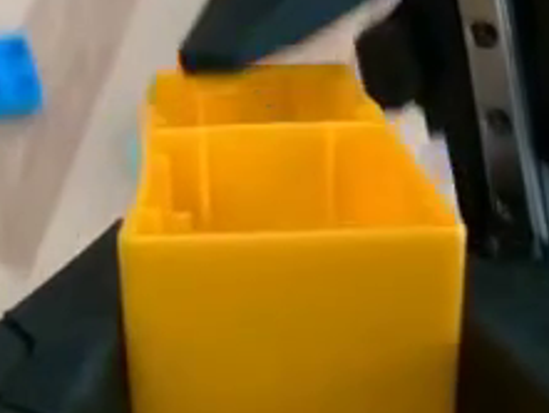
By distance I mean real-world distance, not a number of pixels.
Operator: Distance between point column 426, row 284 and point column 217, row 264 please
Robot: 1.9 cm
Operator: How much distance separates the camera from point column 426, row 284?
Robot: 7.6 cm
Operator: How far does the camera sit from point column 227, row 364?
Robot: 7.7 cm
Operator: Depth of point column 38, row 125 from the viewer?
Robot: 34.1 cm
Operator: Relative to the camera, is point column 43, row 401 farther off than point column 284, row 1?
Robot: no
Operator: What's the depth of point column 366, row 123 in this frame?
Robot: 9.6 cm
